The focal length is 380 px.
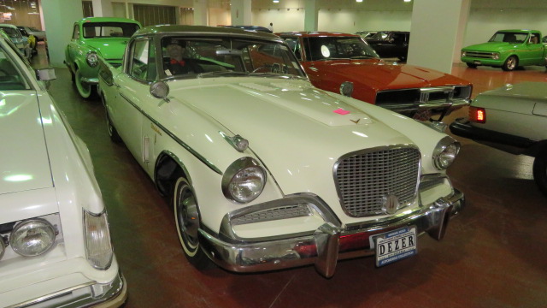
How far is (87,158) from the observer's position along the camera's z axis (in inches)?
80.1

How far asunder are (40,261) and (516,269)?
2812 mm

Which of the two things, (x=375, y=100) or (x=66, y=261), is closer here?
(x=66, y=261)

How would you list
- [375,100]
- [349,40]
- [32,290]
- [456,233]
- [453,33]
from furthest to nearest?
[453,33]
[349,40]
[375,100]
[456,233]
[32,290]

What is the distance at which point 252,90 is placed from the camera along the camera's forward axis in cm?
298

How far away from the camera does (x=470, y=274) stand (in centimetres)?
253

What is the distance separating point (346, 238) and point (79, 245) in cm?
125

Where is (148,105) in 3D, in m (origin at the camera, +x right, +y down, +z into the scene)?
(-0.97, -0.37, 2.95)

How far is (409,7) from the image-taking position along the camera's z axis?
70.7 feet

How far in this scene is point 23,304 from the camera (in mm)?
1371

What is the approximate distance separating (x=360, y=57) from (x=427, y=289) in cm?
439

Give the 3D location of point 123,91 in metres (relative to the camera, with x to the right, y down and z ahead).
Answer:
(-1.42, -0.59, 3.61)

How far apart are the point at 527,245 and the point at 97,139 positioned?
15.9 ft

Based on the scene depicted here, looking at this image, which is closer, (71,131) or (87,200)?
(87,200)

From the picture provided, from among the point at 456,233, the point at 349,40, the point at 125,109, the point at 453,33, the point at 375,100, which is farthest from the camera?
the point at 453,33

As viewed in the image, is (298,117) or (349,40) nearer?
(298,117)

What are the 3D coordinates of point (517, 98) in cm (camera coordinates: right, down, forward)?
(235, -53, 366)

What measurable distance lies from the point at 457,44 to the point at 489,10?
3.62 metres

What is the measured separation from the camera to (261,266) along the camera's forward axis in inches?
75.2

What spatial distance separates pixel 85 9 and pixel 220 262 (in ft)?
86.7

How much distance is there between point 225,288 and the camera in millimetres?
2314

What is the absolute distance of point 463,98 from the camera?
5398mm

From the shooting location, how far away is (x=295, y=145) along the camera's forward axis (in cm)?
214
